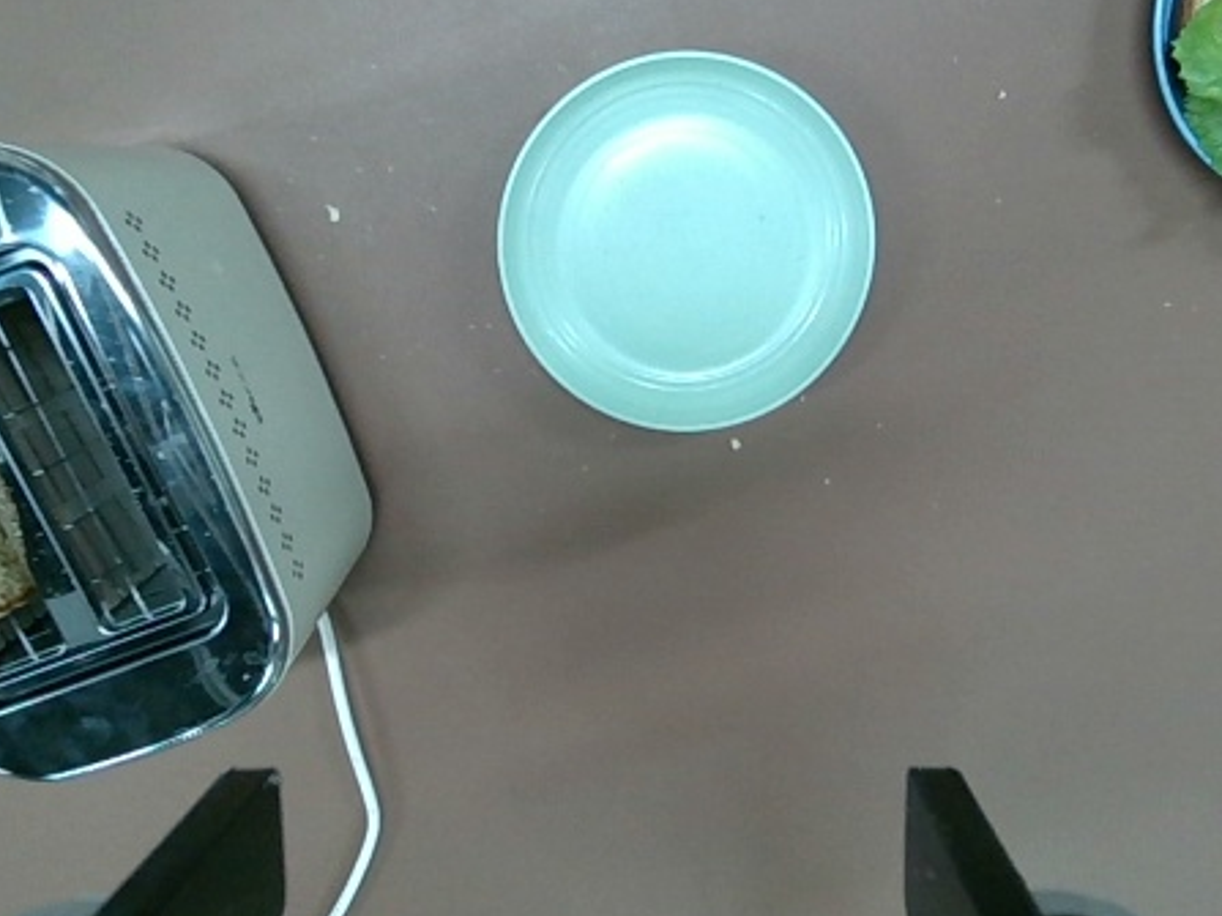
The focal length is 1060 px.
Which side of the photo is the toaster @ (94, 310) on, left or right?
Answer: left
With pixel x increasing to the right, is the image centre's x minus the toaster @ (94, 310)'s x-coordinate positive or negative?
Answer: positive
